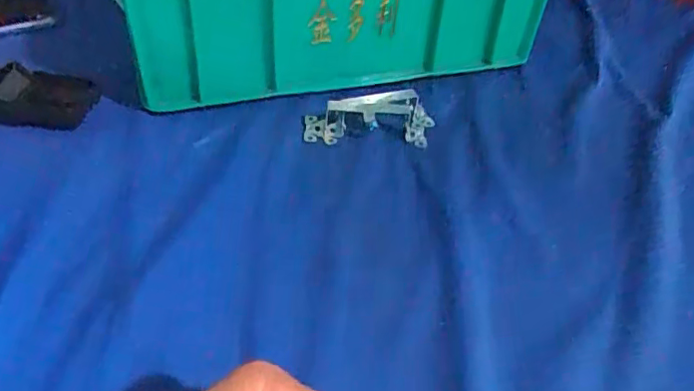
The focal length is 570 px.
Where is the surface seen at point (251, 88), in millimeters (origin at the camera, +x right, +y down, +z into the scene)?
(-109, -122, 647)

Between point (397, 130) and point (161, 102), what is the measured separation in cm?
21.0

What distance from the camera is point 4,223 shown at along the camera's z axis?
540 millimetres

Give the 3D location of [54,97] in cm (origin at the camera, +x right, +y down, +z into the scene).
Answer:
(-24.7, -8.3, 47.8)

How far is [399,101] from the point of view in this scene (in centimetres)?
48.8

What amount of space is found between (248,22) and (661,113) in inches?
15.87

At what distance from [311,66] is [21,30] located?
1.061 feet

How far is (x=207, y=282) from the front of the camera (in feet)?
1.875

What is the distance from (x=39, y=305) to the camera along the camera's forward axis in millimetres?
591

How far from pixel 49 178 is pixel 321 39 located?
27.7 centimetres

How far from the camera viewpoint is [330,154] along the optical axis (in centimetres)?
50.0

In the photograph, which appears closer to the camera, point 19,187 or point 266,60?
point 19,187

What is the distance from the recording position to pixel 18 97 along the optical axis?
0.469m

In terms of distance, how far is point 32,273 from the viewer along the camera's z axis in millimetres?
568

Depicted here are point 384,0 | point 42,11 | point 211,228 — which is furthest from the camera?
point 42,11

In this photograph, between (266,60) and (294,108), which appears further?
(266,60)

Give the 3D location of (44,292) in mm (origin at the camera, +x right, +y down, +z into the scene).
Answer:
(-310, 100, 580)

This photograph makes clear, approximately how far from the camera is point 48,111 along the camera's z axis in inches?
18.61

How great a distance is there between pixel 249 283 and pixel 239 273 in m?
0.015

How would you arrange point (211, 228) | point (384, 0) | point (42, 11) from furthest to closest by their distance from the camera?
1. point (42, 11)
2. point (211, 228)
3. point (384, 0)

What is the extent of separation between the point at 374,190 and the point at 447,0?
0.615 feet

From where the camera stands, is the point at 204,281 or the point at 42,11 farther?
the point at 42,11

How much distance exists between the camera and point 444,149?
1.622ft
